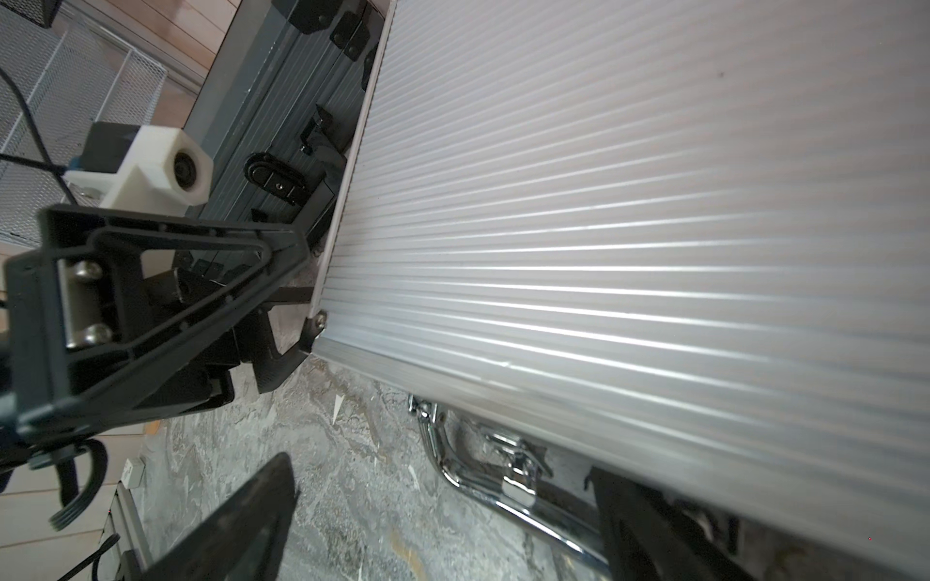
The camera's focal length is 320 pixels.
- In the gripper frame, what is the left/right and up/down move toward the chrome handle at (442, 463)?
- 3 mm to the left, 57 mm down
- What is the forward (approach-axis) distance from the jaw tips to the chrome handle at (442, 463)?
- 45 mm
